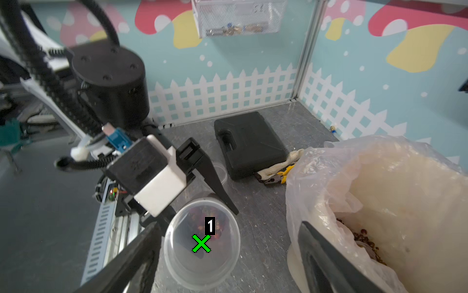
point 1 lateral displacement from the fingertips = left by 21 millimeters
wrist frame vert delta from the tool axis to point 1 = down by 24 millimeters
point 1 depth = 116 millimeters
